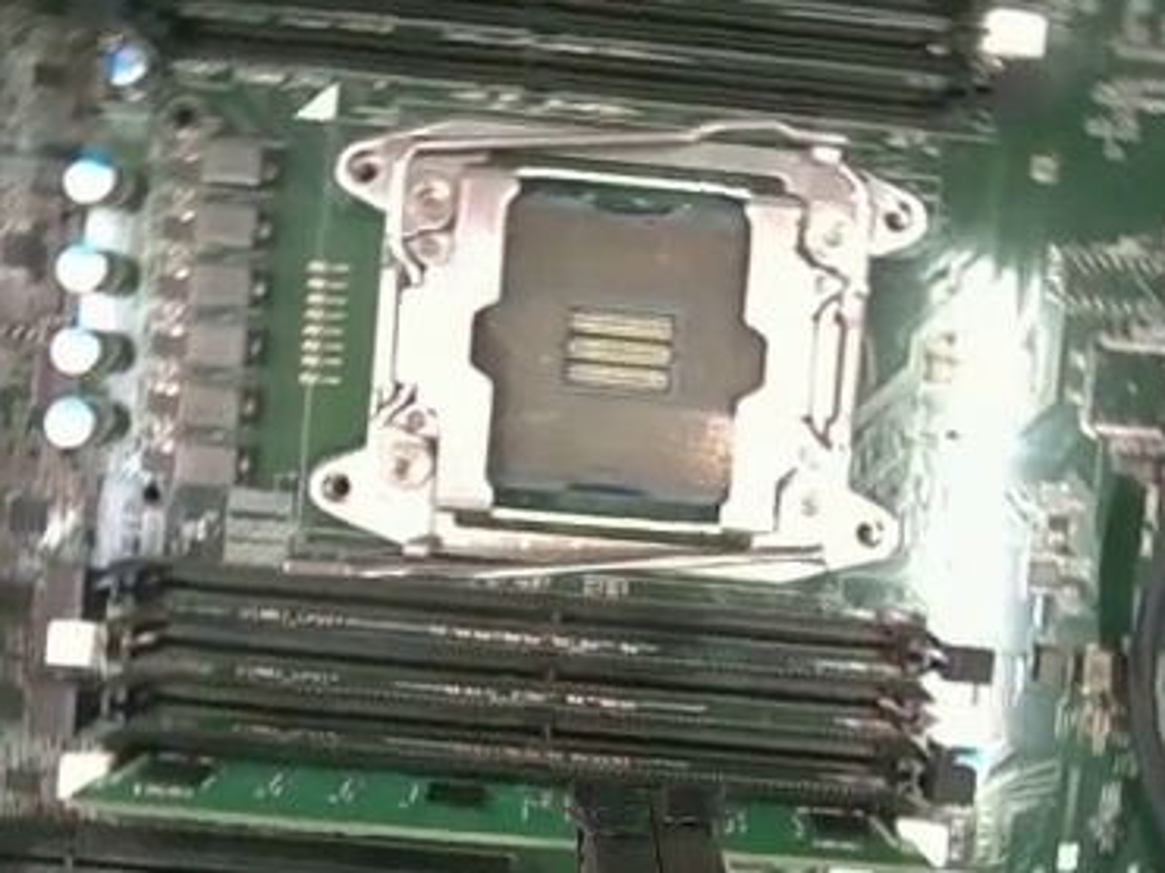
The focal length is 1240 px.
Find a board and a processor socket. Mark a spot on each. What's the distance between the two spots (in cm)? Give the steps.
Board: pixel (1119, 318), depth ≈ 22.1 cm
Processor socket: pixel (623, 312), depth ≈ 21.6 cm
Offset in the image plane ≈ 8.9 cm
Depth offset = 22.1 - 21.6 = 0.5 cm
Total distance = sqrt(offset in the image plane^2 + depth offset^2) = sqrt(8.9^2 + 0.5^2) = 8.9 cm
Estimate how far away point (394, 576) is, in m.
0.217
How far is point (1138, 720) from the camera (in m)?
0.217
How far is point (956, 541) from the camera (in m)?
0.221
